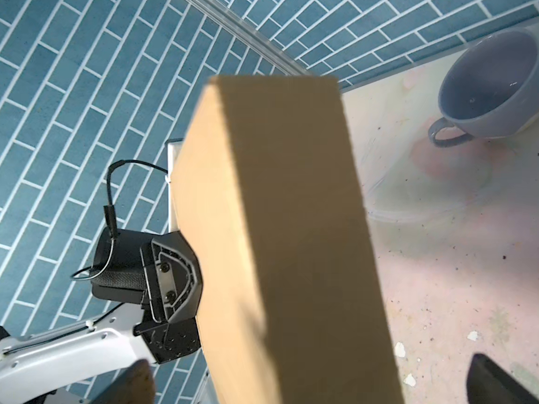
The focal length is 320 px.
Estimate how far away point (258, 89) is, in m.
0.091
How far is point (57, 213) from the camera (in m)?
0.668
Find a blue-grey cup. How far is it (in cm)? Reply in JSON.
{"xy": [495, 86], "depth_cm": 43.0}
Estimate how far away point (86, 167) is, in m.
0.688
